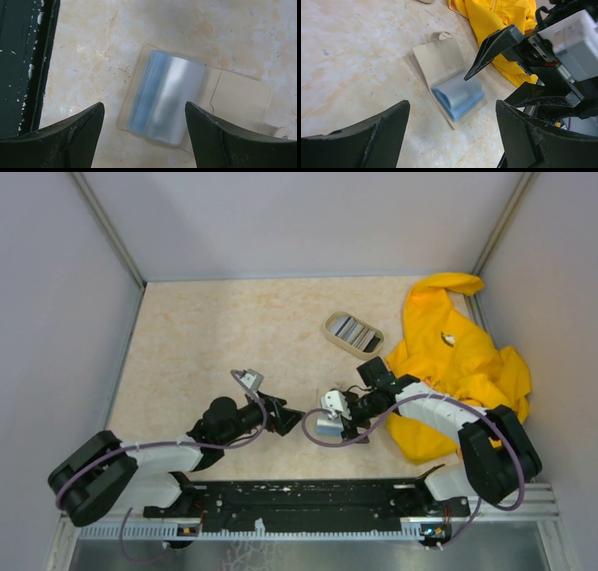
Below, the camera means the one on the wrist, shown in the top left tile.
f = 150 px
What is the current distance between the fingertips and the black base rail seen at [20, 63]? 0.157 m
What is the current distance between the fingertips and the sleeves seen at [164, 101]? 0.035 m
